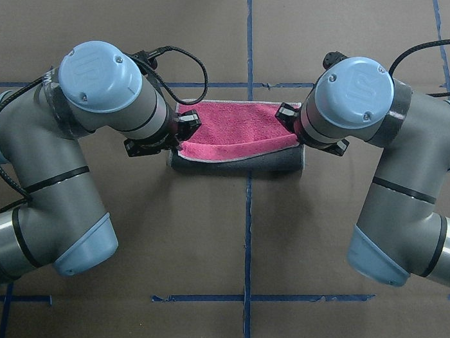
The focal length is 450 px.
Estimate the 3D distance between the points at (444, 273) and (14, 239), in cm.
46.9
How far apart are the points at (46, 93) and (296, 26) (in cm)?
58.1
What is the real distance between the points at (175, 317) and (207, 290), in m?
0.067
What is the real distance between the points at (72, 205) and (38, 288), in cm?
35.6
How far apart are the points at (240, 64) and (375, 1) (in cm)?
33.0
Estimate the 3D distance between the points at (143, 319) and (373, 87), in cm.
53.8
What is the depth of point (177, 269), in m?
0.768
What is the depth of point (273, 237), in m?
0.790
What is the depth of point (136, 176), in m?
0.827
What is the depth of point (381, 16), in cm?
95.7
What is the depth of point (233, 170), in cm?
83.1
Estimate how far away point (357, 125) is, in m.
0.489
